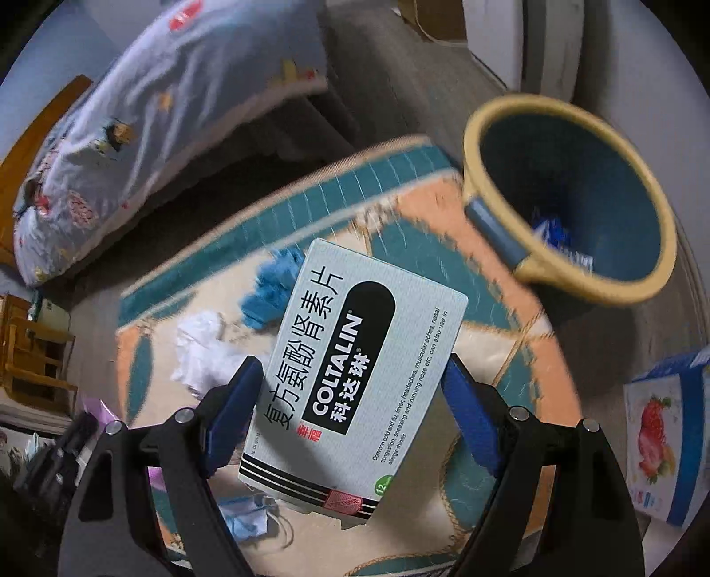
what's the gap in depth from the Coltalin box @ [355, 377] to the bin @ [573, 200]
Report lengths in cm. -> 19.1
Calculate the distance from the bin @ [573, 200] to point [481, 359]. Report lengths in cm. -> 33.0
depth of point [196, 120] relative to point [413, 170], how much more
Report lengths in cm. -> 7.2
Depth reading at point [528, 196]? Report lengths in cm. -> 34.6
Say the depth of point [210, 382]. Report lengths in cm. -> 20.6
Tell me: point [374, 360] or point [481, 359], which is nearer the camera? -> point [374, 360]
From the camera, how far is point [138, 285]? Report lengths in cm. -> 32.0
